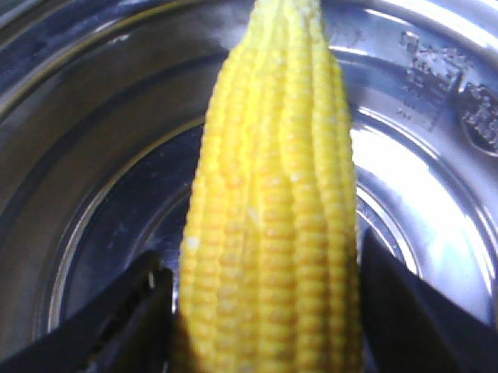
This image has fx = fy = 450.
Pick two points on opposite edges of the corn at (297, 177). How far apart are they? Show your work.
True size ≈ 4.0 cm
Endpoints: (195, 177), (354, 177)
Size in pixels = 354 - 195 = 159 px
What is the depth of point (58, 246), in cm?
18.7
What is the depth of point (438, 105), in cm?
18.1
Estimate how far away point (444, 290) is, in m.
0.188
